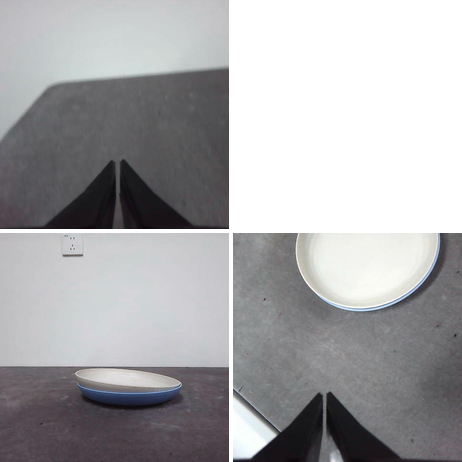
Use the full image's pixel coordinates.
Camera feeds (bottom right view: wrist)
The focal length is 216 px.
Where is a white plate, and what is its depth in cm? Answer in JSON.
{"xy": [367, 266], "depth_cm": 33.5}
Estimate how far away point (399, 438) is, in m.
0.281
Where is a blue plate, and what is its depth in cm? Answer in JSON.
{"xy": [358, 308], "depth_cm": 30.7}
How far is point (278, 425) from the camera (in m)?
0.328
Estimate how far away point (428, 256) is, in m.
0.300
